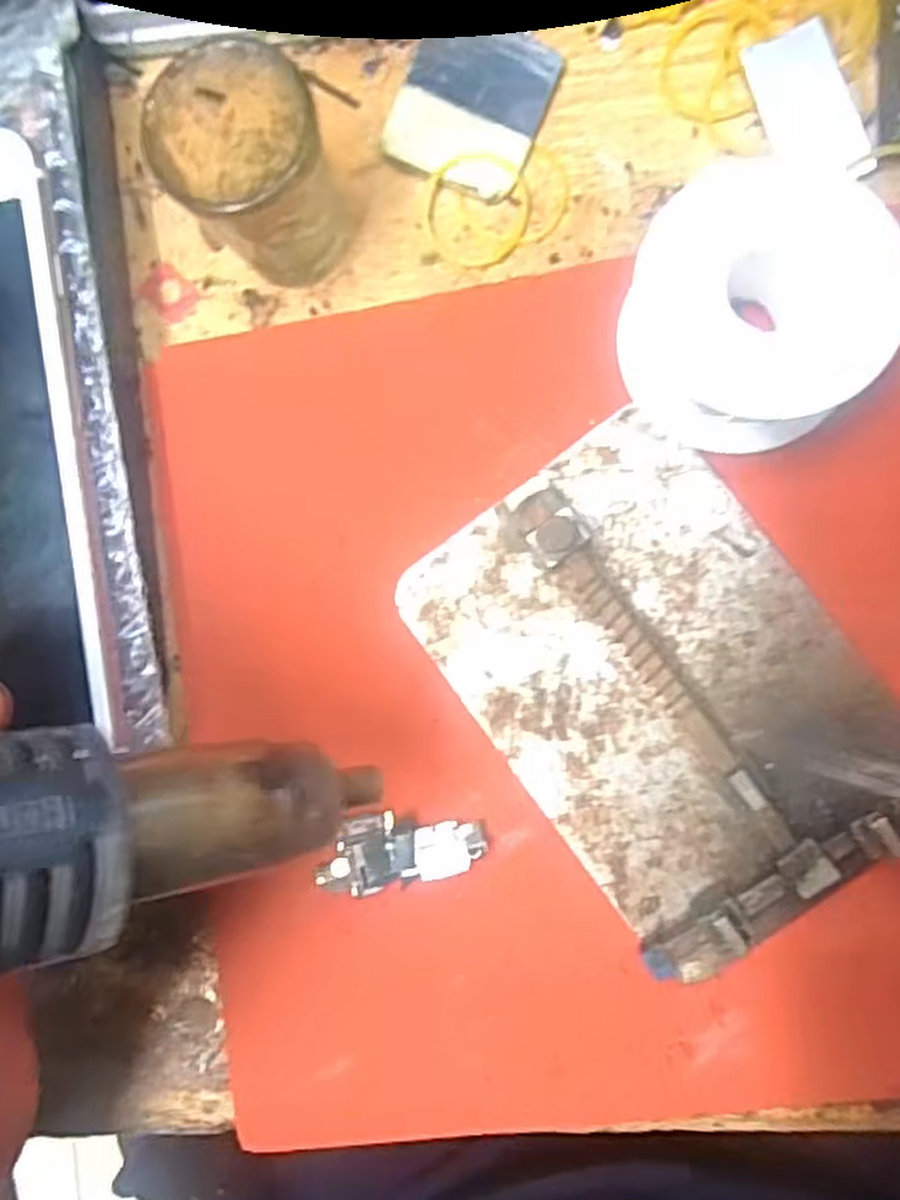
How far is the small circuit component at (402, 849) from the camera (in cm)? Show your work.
Opposite edges: (315, 873), (487, 836)
Real size ≈ 4.3 cm
Size in the image = √((487 − 315)² + (873 − 836)²) = 176 px
Focal length ≈ 820 px
Depth = focal length × real size ÷ size in the image = 820 × 4.3 ÷ 176 = 20.0 cm
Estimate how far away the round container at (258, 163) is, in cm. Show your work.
Opposite edges: (208, 42), (284, 286)
Real size ≈ 5.9 cm
Size in the image = √((284 − 208)² + (286 − 42)²) = 256 px
Depth = focal length × real size ÷ size in the image = 820 × 5.9 ÷ 256 = 18.9 cm
